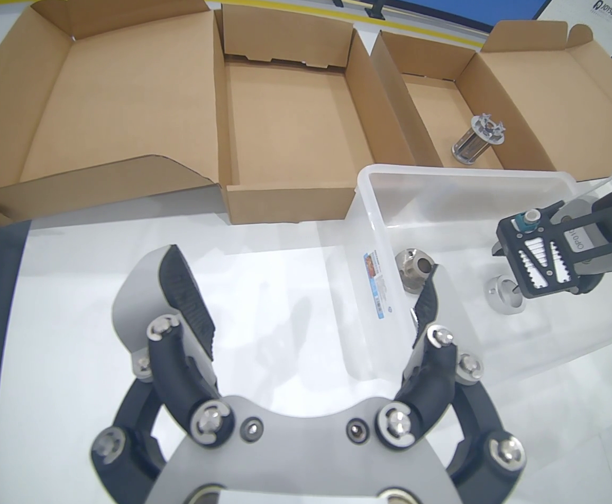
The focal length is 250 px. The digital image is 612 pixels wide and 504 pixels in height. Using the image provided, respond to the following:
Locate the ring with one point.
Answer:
(503, 293)

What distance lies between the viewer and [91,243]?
245 millimetres

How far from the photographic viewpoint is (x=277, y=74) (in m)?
0.397

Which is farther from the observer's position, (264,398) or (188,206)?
(188,206)

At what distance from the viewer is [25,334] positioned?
201mm

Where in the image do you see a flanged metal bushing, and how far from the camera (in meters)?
(413, 270), 0.297 meters

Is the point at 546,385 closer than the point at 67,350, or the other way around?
the point at 67,350

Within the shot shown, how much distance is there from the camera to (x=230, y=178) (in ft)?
0.964

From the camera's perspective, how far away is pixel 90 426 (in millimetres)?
187

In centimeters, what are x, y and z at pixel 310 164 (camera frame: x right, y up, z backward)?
(0.6, 11.7, -34.0)

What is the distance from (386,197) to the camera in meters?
0.282

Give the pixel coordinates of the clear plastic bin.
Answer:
[377, 185]

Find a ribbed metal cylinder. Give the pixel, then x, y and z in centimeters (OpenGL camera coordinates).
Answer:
[480,138], at (25.2, 16.4, -37.0)

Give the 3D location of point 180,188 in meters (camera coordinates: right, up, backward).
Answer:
(-0.112, 0.057, -0.220)

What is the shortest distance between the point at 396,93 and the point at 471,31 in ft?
5.677

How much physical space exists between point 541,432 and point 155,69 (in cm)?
61.3

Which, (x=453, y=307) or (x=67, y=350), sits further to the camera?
(x=67, y=350)

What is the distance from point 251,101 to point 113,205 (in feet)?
0.775

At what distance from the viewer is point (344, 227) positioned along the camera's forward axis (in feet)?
1.030

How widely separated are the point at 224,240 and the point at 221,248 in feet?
0.034

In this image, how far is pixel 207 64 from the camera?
0.285m
